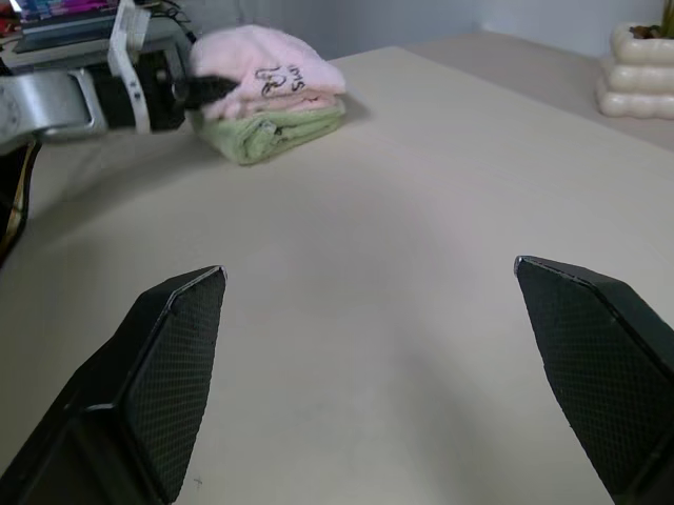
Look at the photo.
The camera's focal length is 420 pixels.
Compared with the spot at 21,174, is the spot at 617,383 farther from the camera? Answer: nope
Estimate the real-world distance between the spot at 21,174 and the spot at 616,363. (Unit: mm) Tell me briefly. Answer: Taking depth into account, the spot at 21,174 and the spot at 616,363 are 499 mm apart.
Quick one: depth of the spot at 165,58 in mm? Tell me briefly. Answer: In this image, the depth of the spot at 165,58 is roughly 405 mm.
